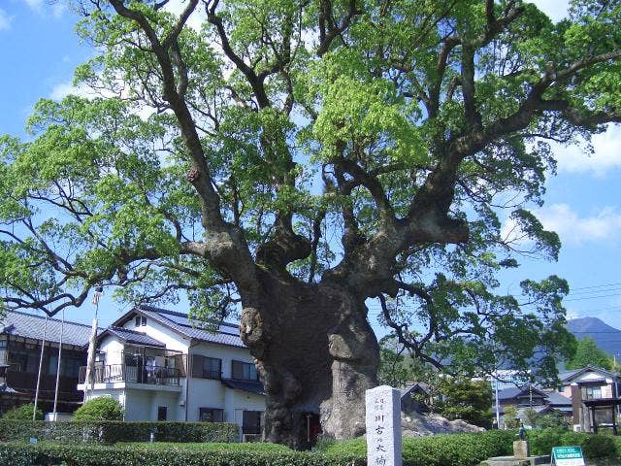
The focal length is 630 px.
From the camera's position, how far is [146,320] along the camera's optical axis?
34.6 metres

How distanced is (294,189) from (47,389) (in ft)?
74.5

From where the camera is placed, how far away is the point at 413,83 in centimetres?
1620

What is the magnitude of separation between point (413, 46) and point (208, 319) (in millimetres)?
9494

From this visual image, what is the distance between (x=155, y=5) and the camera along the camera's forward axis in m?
13.9

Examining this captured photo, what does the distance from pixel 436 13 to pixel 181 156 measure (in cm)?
753

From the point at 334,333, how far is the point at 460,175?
6.12 metres

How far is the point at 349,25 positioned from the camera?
652 inches

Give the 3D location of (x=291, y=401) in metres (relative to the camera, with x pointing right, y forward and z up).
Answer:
(-0.49, 16.34, -4.34)

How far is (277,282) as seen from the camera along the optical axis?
16797mm

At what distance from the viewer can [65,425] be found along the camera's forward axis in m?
22.3

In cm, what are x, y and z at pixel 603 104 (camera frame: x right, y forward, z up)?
(577, 1252, 254)

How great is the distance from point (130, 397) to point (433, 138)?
21585 mm

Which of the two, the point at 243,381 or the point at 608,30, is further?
the point at 243,381

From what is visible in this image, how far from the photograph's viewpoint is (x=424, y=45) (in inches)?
627

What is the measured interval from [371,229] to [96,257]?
26.5ft

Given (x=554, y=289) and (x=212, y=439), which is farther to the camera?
(x=212, y=439)

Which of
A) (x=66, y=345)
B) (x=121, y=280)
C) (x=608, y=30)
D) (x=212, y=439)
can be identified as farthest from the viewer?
(x=66, y=345)

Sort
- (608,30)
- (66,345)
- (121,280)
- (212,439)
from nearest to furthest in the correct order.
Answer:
(608,30), (121,280), (212,439), (66,345)

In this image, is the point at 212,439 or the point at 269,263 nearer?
the point at 269,263

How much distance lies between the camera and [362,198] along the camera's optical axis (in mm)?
19578

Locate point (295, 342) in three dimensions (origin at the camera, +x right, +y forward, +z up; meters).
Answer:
(-0.40, 16.77, -2.88)

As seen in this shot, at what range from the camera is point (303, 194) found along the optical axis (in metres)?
15.9
